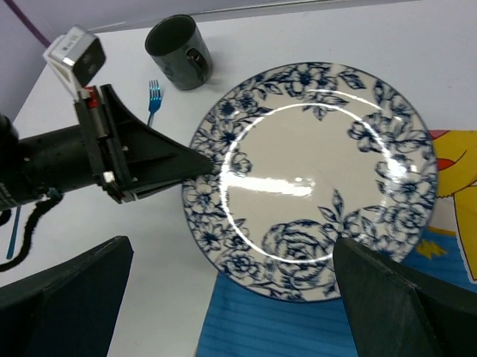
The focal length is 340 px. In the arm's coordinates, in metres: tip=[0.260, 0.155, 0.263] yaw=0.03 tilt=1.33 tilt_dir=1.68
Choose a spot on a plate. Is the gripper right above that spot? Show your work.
Plate: at (310, 181)
Spot straight below the gripper: (290, 295)
Offset right in the image ≈ 0.025 m
Offset up in the image ≈ 0.097 m
Image right, in the arm's axes = (cos(yaw), sin(yaw)) = (cos(0.03), sin(0.03)) = (1.000, 0.030)
Image up, in the arm's axes = (-sin(yaw), cos(yaw)) = (-0.030, 1.000)
Move = offset right × image right + offset up × image up = 0.025 × (1.000, 0.030) + 0.097 × (-0.030, 1.000) = (0.022, 0.098) m
Target = tip + move = (0.260, 0.155) + (0.022, 0.098) = (0.282, 0.253) m
Length of the move = √(0.022² + 0.098²) = 0.100 m
Lined up (within 0.02 m)? 0.100 ≥ 0.02, so no
